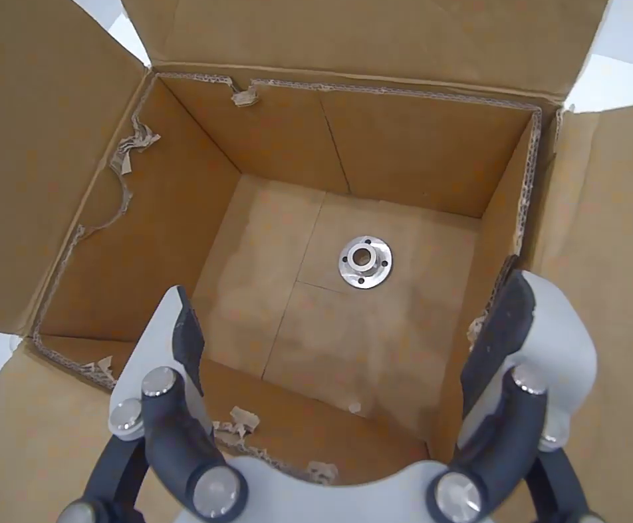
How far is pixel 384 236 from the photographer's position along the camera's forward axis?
0.334 meters

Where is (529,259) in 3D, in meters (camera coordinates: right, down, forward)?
(0.113, -0.002, 0.159)

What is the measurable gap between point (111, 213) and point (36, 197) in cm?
5.2

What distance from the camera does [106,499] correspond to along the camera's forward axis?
2.78 inches

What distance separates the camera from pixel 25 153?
0.709ft

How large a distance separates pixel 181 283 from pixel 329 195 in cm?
18.7

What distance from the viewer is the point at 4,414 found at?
19.5cm

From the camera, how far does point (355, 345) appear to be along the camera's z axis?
1.023 feet

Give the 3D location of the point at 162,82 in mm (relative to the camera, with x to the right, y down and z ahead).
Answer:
(-130, -150, 279)

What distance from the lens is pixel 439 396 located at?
0.276 meters

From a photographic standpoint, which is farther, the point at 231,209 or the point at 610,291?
the point at 231,209

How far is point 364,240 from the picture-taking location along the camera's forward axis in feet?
1.094

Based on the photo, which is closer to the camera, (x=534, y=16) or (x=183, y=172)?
(x=534, y=16)

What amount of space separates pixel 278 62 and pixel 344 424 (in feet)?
0.932

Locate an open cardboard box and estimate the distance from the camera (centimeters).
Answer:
(356, 3), 17.1 centimeters

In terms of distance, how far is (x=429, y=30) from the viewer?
0.167 metres

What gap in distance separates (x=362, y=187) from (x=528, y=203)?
0.181 metres

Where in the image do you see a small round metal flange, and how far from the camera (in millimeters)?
(366, 261), 331 millimeters
